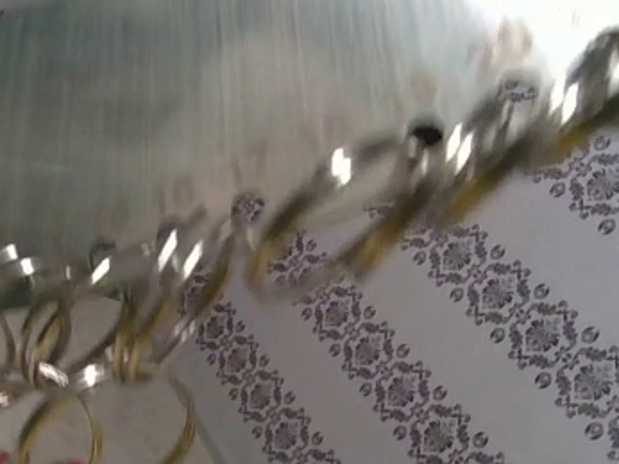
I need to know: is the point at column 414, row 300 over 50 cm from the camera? Yes.
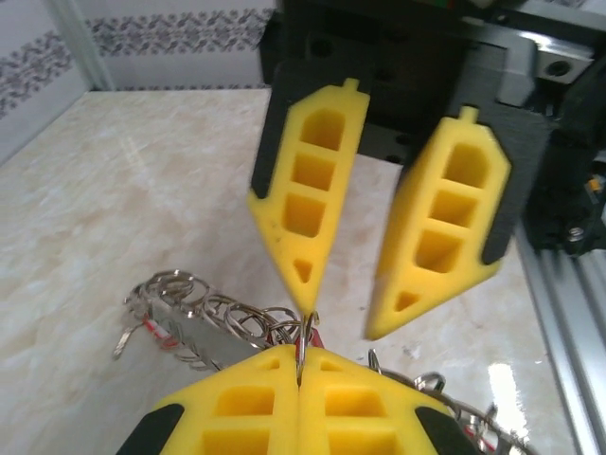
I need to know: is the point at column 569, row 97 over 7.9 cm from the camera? Yes.
